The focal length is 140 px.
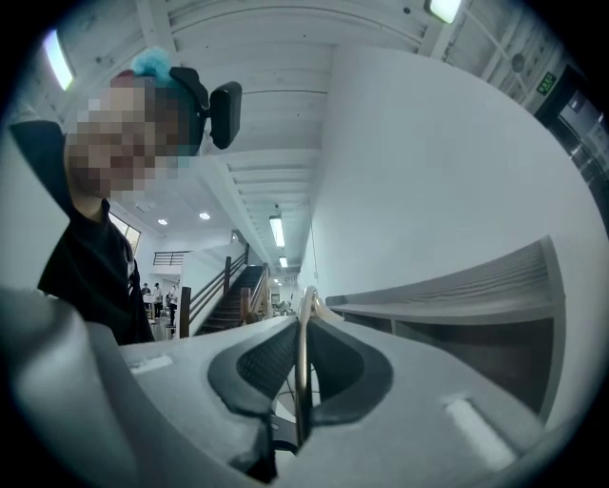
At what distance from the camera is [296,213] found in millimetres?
2557

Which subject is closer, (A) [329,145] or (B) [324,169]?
(A) [329,145]

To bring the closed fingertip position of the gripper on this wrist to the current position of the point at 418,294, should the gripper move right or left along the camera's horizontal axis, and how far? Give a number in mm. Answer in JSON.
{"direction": "right", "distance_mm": 302}

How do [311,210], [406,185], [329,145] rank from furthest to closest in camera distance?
[311,210] → [329,145] → [406,185]

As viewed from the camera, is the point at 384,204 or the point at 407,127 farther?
the point at 384,204

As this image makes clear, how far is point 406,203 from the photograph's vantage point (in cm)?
36.7

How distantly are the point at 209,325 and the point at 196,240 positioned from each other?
4.152 meters

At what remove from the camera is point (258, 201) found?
2.227 metres

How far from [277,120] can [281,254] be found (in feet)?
11.817

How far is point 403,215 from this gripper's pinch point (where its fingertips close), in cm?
43.5

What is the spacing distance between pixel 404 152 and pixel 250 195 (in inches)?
84.64

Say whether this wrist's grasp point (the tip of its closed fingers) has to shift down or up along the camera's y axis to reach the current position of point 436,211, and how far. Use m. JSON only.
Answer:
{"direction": "up", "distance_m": 0.131}

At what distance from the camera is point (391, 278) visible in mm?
449

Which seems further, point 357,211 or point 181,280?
point 181,280

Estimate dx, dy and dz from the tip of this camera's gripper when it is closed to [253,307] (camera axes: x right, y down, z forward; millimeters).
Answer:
(-1185, 1398, 2923)

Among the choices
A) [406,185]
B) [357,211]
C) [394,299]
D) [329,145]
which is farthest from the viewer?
[329,145]

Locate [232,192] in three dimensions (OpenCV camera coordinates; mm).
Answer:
(-994, -706, 1772)

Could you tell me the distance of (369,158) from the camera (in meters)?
0.534

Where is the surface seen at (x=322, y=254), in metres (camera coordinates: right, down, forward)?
(0.177, 0.109, 1.540)

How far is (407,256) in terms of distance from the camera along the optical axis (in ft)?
1.225

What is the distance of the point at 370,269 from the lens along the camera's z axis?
0.593 m

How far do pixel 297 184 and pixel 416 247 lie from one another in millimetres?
1868

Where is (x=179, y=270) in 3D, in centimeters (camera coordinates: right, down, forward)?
(-549.3, 114.1, 501.8)

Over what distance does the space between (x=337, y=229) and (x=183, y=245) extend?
702.6 cm

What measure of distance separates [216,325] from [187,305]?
0.814 metres

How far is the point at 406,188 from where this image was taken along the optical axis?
0.358m

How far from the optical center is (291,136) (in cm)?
127.9
